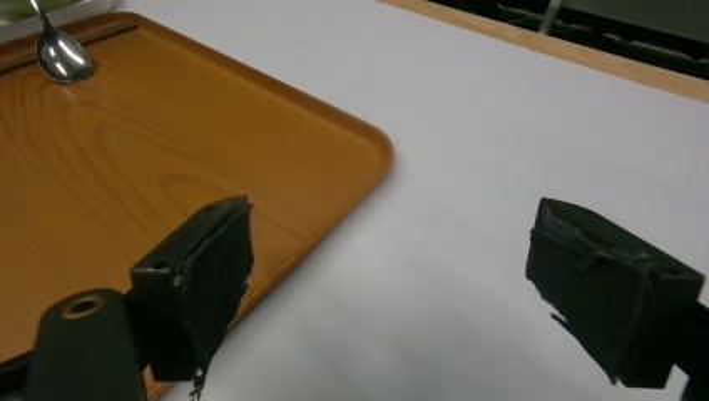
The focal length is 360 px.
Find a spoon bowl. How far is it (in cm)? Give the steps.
Location: (61, 57)
Opposite edges: (37, 61), (64, 34)
Size in the image = √((64 − 37)² + (61 − 34)²) = 38 px
Real size ≈ 3.3 cm
Distance from the camera = focal length × real size / size in the image = 360 × 3.3 / 38 = 31.3 cm
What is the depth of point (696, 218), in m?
0.234
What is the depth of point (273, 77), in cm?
31.2
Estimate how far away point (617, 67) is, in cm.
38.8
